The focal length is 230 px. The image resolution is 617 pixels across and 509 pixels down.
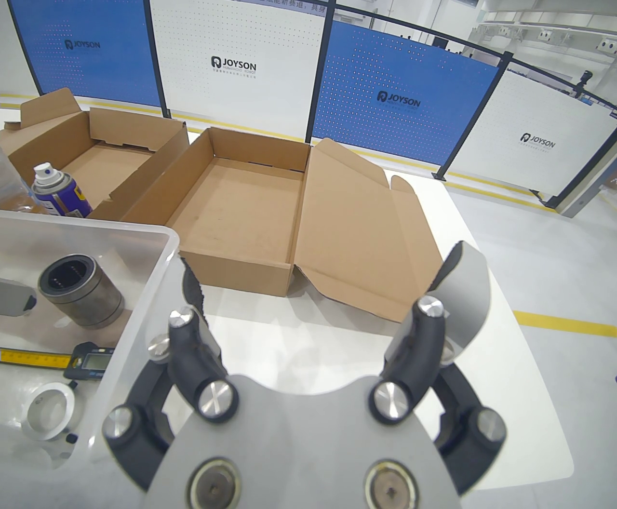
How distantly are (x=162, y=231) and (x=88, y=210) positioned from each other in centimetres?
15.8

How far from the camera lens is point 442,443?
0.065 meters

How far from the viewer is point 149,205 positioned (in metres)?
0.314

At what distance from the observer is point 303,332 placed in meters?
0.282

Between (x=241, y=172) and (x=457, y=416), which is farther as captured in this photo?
(x=241, y=172)

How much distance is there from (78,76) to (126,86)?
0.538m

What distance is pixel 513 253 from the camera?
170.7cm

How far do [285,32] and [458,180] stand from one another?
2.142 metres

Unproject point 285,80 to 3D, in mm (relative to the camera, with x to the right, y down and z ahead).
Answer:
(-190, -1461, 2010)

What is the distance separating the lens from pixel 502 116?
1955mm

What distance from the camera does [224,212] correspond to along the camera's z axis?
39.5 cm

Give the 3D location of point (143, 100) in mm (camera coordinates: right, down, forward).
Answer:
(-1666, -1467, 2246)

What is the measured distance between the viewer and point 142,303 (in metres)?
0.178

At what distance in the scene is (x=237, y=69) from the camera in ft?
6.491

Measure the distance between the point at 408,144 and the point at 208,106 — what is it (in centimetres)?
202.2

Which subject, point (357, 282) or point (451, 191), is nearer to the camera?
point (357, 282)

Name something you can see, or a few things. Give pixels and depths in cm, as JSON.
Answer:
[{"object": "bin", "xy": [164, 240], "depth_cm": 23.3}]

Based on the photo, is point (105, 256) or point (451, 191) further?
point (451, 191)
